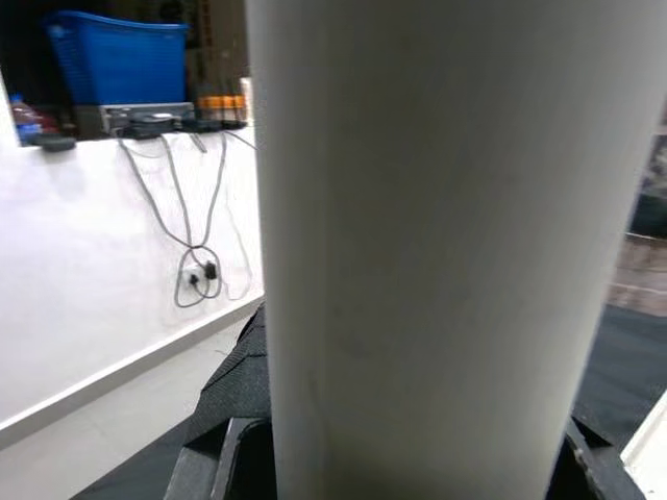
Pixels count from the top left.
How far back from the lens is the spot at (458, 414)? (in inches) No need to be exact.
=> Depth: 2 in.
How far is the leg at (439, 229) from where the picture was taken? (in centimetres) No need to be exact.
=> It's roughly 5 cm from the lens.
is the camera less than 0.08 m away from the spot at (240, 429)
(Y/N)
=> Y
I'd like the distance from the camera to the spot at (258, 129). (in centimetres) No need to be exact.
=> About 5 cm.
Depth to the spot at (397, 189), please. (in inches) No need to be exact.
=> Approximately 2 in.
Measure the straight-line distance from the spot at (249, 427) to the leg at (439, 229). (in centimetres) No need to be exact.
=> My estimate is 4 cm.
